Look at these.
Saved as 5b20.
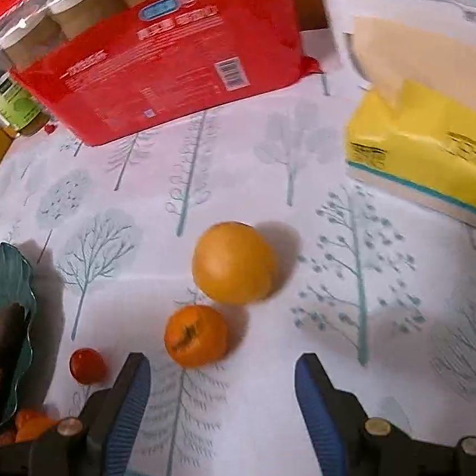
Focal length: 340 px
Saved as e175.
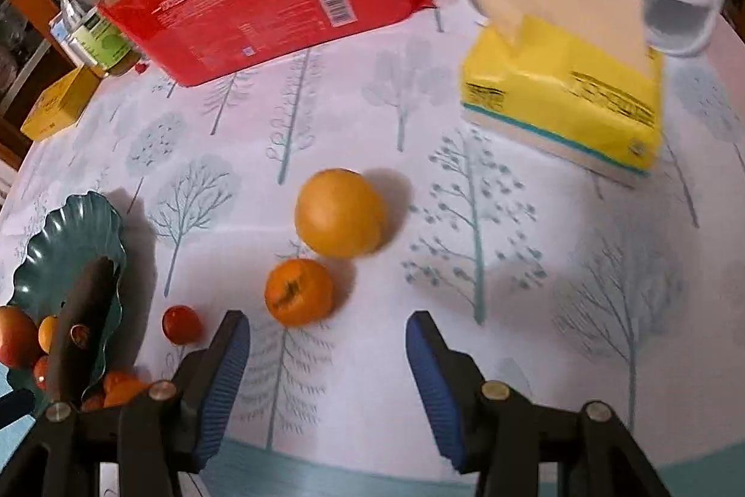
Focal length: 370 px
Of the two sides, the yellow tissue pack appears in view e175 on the right.
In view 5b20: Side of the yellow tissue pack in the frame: right.
